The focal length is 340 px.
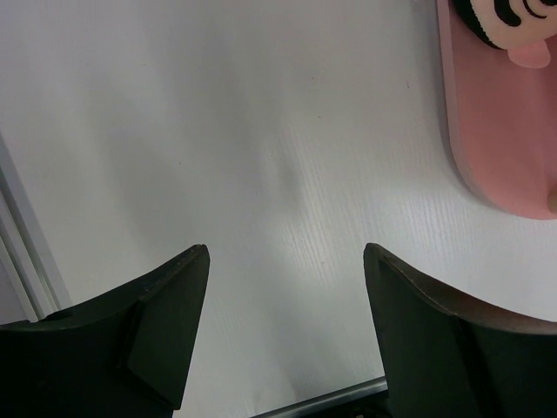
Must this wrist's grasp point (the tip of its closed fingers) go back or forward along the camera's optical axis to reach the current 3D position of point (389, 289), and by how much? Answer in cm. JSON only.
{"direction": "back", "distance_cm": 3.8}

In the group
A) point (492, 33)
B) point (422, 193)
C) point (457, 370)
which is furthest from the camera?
point (422, 193)

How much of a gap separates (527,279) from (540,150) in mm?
134

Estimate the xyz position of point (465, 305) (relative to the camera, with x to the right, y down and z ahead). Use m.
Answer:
(0.043, 0.023, 0.080)

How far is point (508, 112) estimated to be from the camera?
11.28 inches

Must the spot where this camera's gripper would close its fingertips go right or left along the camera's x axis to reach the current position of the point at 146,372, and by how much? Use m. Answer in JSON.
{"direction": "left", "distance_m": 0.036}

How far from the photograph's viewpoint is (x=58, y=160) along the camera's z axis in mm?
289

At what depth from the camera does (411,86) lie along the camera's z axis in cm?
30.2

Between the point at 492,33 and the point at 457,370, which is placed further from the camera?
the point at 492,33

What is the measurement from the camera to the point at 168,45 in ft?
0.92

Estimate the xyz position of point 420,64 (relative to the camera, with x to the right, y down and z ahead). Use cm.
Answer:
(12.2, -12.8, 29.9)

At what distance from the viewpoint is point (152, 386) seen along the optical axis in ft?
0.29

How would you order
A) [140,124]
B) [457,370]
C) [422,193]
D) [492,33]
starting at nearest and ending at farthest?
[457,370], [492,33], [140,124], [422,193]

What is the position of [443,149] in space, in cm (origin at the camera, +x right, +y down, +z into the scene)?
(14.8, -5.6, 31.3)

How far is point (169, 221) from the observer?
0.999 feet

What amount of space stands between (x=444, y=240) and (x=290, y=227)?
5.93 inches

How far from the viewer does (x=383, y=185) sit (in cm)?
31.4

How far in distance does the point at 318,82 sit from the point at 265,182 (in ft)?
0.32

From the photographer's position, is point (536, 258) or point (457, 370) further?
point (536, 258)

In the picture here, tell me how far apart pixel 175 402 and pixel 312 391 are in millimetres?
272

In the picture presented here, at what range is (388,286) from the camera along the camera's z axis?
0.369 ft

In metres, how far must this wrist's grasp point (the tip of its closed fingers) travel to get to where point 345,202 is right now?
0.18

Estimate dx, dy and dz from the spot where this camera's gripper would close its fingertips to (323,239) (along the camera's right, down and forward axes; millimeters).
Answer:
(37, 9, 168)

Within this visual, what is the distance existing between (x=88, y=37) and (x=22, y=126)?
0.308 ft

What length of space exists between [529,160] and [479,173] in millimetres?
46

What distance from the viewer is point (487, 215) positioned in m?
0.33

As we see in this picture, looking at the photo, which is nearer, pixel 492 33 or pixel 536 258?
pixel 492 33
